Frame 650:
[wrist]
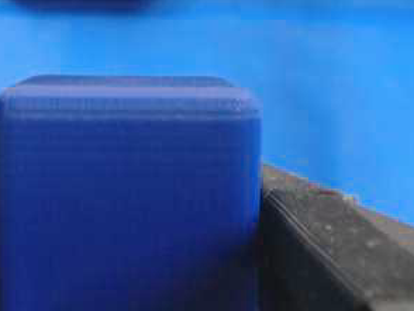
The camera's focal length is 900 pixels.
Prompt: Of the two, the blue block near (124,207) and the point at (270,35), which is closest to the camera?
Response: the blue block near (124,207)

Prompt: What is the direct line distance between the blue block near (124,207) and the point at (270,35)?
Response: About 0.451 m, straight-line.

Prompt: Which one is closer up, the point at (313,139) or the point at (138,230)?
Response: The point at (138,230).

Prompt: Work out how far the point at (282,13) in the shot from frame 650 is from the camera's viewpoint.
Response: Depth: 0.594 m.

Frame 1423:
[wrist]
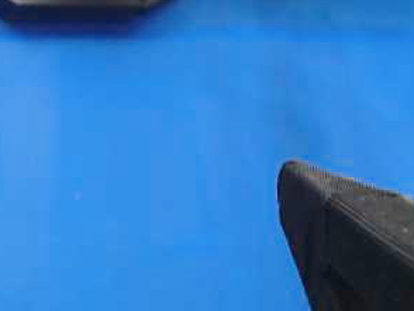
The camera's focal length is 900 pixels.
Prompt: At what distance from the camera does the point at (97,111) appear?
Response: Estimated at 0.536 m.

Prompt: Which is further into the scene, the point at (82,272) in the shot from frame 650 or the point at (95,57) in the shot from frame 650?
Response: I'd go with the point at (95,57) in the shot from frame 650.

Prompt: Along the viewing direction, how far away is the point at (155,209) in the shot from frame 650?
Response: Roughly 0.138 m from the viewpoint.

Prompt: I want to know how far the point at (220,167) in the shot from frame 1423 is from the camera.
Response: The point at (220,167) in the shot from frame 1423 sits about 0.515 m away.

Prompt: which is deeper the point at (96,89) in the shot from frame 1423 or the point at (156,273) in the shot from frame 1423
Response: the point at (96,89) in the shot from frame 1423

